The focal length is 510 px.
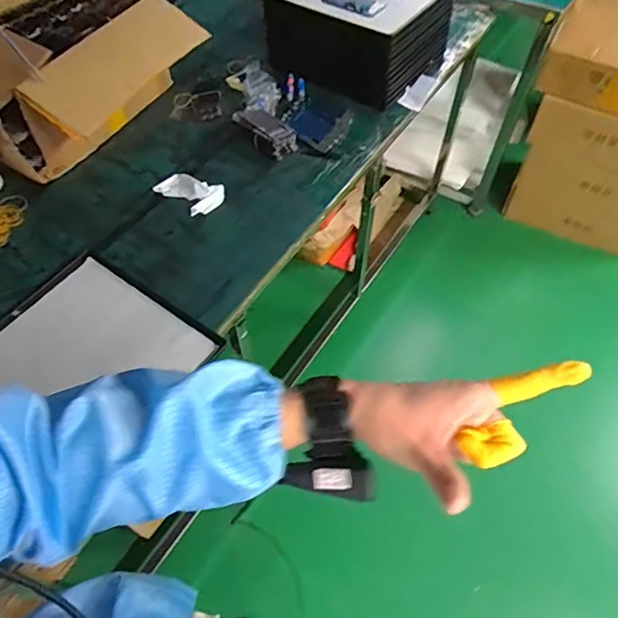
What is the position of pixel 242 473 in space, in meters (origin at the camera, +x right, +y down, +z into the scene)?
(-0.050, 0.123, 0.379)

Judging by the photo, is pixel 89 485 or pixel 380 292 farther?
pixel 380 292

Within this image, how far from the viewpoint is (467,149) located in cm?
189.4

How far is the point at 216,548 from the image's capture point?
1502mm

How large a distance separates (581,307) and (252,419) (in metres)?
1.842

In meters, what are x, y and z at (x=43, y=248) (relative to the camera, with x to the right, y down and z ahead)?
(-0.558, -0.126, 1.051)

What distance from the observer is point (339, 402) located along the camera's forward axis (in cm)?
38.8

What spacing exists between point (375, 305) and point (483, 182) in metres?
0.606

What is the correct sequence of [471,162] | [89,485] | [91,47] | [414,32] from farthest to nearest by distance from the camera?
[471,162]
[414,32]
[91,47]
[89,485]

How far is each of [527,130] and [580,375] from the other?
5.518ft

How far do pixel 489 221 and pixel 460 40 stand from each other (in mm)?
745

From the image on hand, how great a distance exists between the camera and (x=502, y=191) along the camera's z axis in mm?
1960

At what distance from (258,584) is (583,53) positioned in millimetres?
1828

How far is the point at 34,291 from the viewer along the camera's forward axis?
0.970m

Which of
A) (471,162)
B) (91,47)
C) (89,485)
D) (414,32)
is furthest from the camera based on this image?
(471,162)

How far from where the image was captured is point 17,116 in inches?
39.99

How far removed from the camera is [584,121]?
5.544ft

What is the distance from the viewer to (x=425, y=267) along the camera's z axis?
2.031 metres

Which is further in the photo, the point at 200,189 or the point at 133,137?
the point at 133,137

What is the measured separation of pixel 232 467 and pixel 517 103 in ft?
5.759

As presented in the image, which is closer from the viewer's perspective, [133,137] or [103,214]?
[103,214]

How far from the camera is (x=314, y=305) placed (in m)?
1.817

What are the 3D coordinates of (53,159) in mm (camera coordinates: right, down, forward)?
(-568, -333, 1115)
